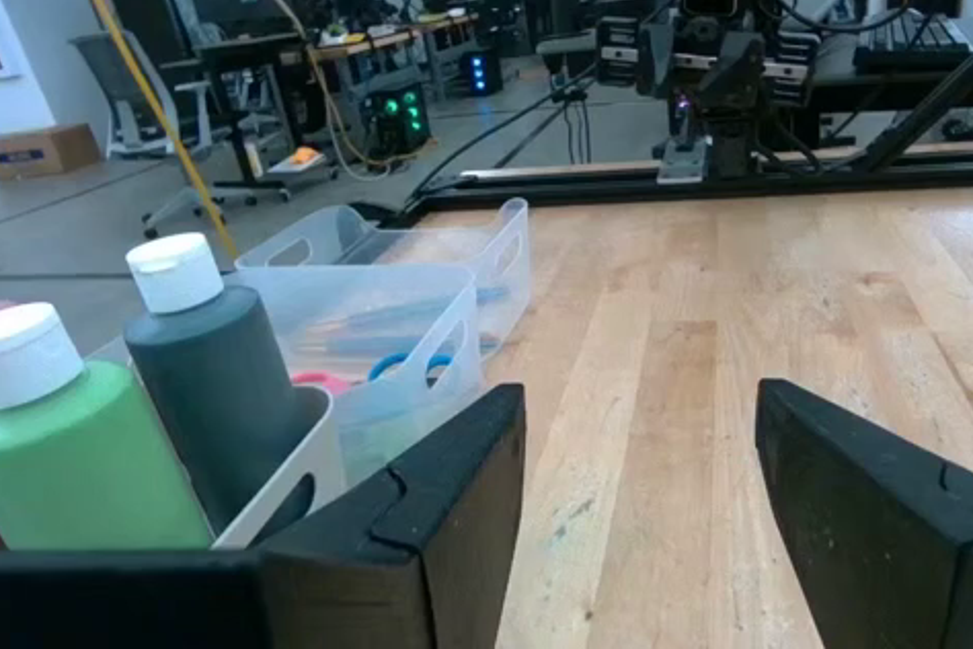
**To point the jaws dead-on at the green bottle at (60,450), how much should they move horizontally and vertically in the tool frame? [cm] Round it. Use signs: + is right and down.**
(-16, 6)

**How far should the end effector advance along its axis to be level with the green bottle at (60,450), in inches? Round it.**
3

